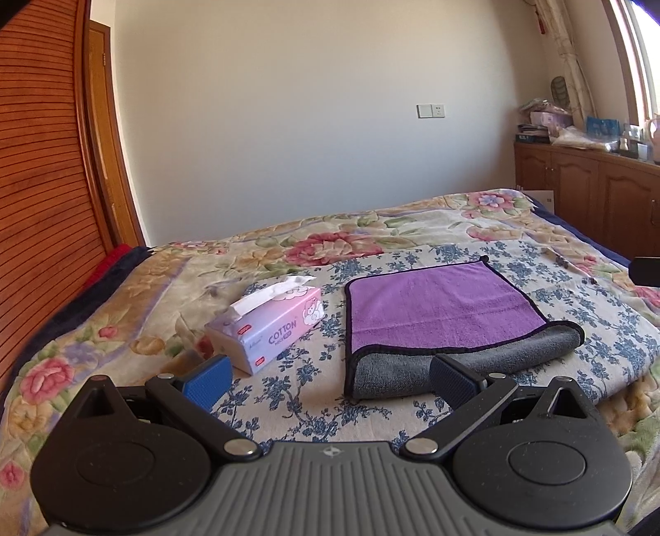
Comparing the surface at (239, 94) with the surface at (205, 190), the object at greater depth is the surface at (205, 190).
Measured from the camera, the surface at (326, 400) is 31.6cm away.
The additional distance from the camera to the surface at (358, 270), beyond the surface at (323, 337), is 20.7cm.
